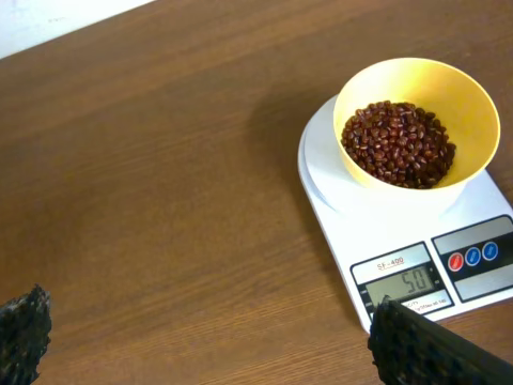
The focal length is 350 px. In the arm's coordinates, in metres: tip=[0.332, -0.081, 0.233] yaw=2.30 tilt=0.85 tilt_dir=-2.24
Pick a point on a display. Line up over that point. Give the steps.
Display: at (403, 280)
Spot straight below the gripper: (264, 327)
Gap right in the picture ≈ 0.119 m
Gap up in the picture ≈ 0.037 m
Picture right, in the arm's axes = (cos(yaw), sin(yaw)) = (cos(2.30), sin(2.30)) = (-0.666, 0.746)
Picture up, in the arm's axes = (-sin(yaw), cos(yaw)) = (-0.746, -0.666)
Move = gap right × picture right + gap up × picture up = 0.119 × (-0.666, 0.746) + 0.037 × (-0.746, -0.666) = (-0.107, 0.064) m
New position = tip + move = (0.332, -0.081) + (-0.107, 0.064) = (0.225, -0.017) m
Distance to move = √((-0.107)² + 0.064²) = 0.125 m
Already lined up (within 0.02 m)? 0.125 ≥ 0.02, so no
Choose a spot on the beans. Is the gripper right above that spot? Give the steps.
Beans: at (398, 144)
Spot straight below the gripper: (264, 327)
Gap right in the picture ≈ 0.123 m
Gap up in the picture ≈ 0.147 m
Picture right, in the arm's axes = (cos(yaw), sin(yaw)) = (cos(2.30), sin(2.30)) = (-0.666, 0.746)
Picture up, in the arm's axes = (-sin(yaw), cos(yaw)) = (-0.746, -0.666)
Move = gap right × picture right + gap up × picture up = 0.123 × (-0.666, 0.746) + 0.147 × (-0.746, -0.666) = (-0.192, -0.006) m
New position = tip + move = (0.332, -0.081) + (-0.192, -0.006) = (0.140, -0.087) m
Distance to move = √((-0.192)² + (-0.006)²) = 0.192 m
Lined up (within 0.02 m)? 0.192 ≥ 0.02, so no
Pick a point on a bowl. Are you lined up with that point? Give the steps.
Bowl: at (472, 119)
Spot straight below the gripper: (264, 327)
Gap right in the picture ≈ 0.178 m
Gap up in the picture ≈ 0.157 m
Picture right, in the arm's axes = (cos(yaw), sin(yaw)) = (cos(2.30), sin(2.30)) = (-0.666, 0.746)
Picture up, in the arm's axes = (-sin(yaw), cos(yaw)) = (-0.746, -0.666)
Move = gap right × picture right + gap up × picture up = 0.178 × (-0.666, 0.746) + 0.157 × (-0.746, -0.666) = (-0.236, 0.028) m
New position = tip + move = (0.332, -0.081) + (-0.236, 0.028) = (0.096, -0.053) m
Distance to move = √((-0.236)² + 0.028²) = 0.238 m
Lined up (within 0.02 m)? 0.238 ≥ 0.02, so no
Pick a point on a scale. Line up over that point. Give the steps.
Scale: at (504, 268)
Spot straight below the gripper: (264, 327)
Gap right in the picture ≈ 0.199 m
Gap up in the picture ≈ 0.046 m
Picture right, in the arm's axes = (cos(yaw), sin(yaw)) = (cos(2.30), sin(2.30)) = (-0.666, 0.746)
Picture up, in the arm's axes = (-sin(yaw), cos(yaw)) = (-0.746, -0.666)
Move = gap right × picture right + gap up × picture up = 0.199 × (-0.666, 0.746) + 0.046 × (-0.746, -0.666) = (-0.167, 0.118) m
New position = tip + move = (0.332, -0.081) + (-0.167, 0.118) = (0.165, 0.037) m
Distance to move = √((-0.167)² + 0.118²) = 0.204 m
Already lined up (within 0.02 m)? 0.204 ≥ 0.02, so no
